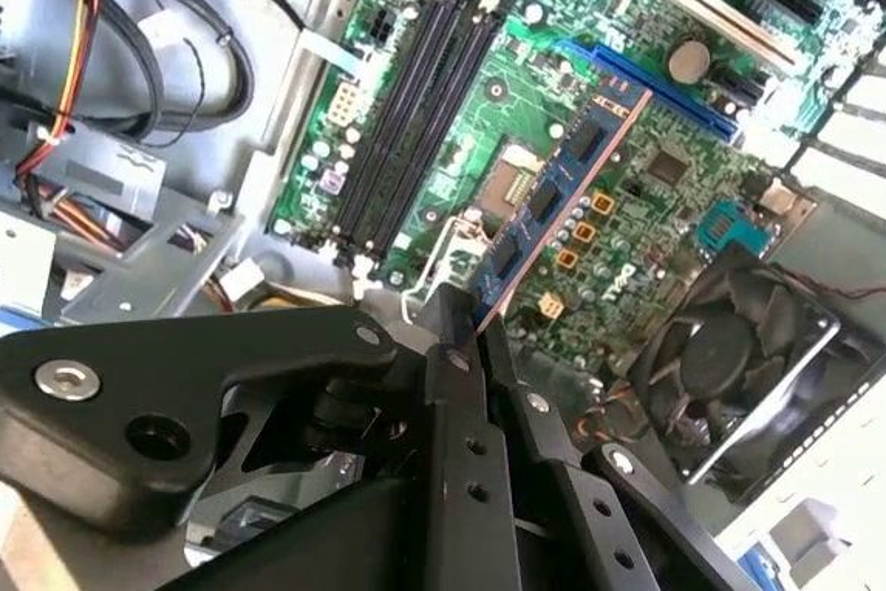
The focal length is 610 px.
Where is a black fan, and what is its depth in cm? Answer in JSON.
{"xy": [724, 361], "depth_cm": 28.0}
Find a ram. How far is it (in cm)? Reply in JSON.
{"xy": [562, 197], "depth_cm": 14.1}
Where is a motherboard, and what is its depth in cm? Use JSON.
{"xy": [639, 235], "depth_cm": 35.8}
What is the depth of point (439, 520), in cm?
7.3
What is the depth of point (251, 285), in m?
0.339
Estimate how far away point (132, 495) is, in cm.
6.4
